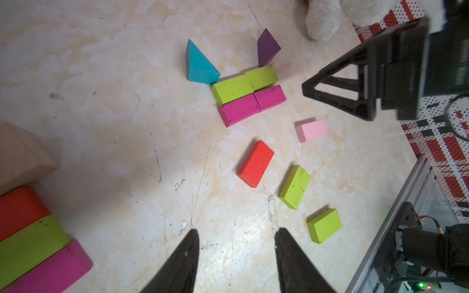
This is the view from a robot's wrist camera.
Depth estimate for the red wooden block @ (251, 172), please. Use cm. 23.1 centimetres
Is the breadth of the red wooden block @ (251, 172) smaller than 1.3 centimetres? No
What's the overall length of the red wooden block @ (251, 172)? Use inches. 2.4 inches
